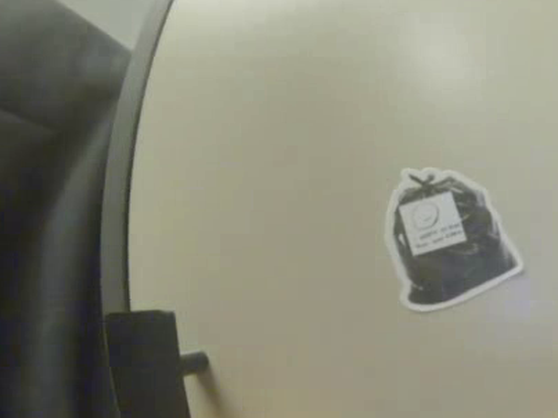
Query: In this image, which is closer: pixel x=226, y=356 or pixel x=364, y=379?
Result: pixel x=364, y=379
Query: From where this photo was taken, how far away is pixel x=471, y=173 in millimetres? Just the number.
Result: 150
Query: What's the depth to pixel x=292, y=335 in millimetres? Just the number.
Result: 167
Query: What's the range from the camera to pixel x=231, y=330 in millimetres? Just the number.
Result: 181
